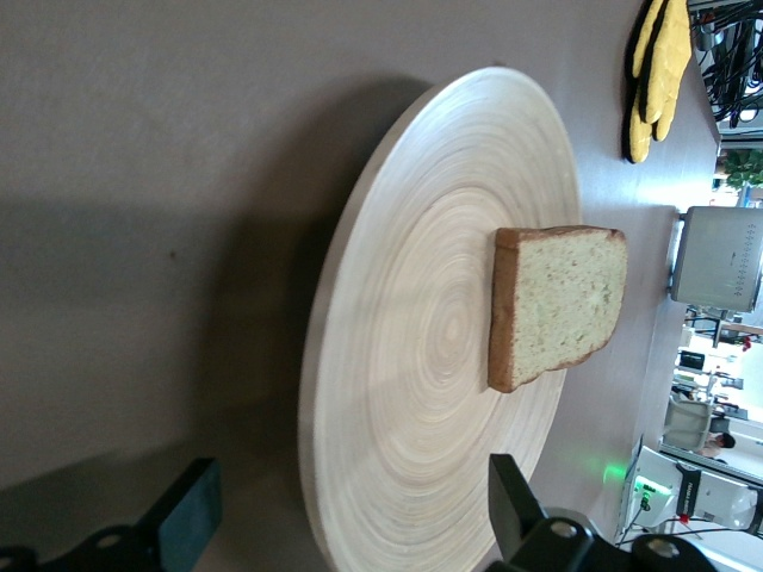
Give the two-axis move, ignoring depth, that centers the gripper on the bread at [557, 277]. Roughly is fine.
right: 133 millimeters, up: 58 millimeters
Give the two-axis move, ignoring depth, that centers the gripper on the brown crust at [507, 237]. Roughly is fine.
right: 91 millimeters, up: 85 millimeters
I need the approach-axis distance from the fingertips to the bread at [557, 277]. Roughly is fine.
around 172 millimeters
How far must you still advance to be level with the brown crust at [507, 237]? Roughly is fine.
around 149 millimeters
